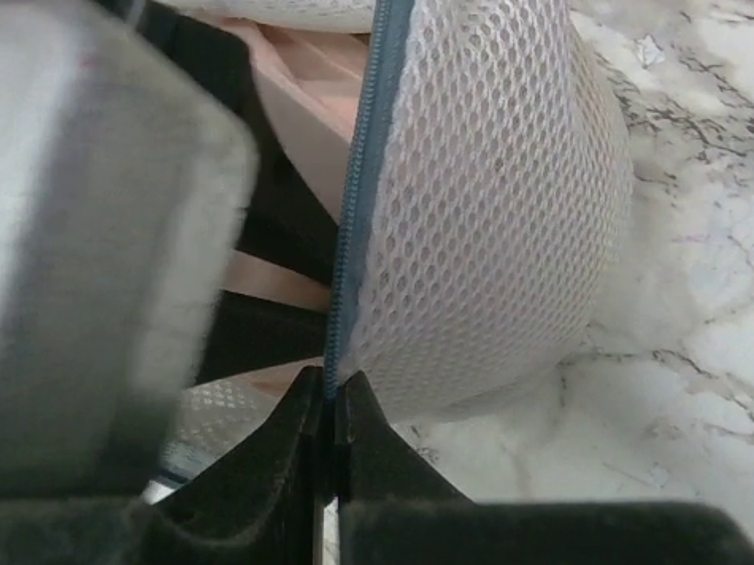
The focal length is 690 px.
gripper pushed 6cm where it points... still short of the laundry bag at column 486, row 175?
No

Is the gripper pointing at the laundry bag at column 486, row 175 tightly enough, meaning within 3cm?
No

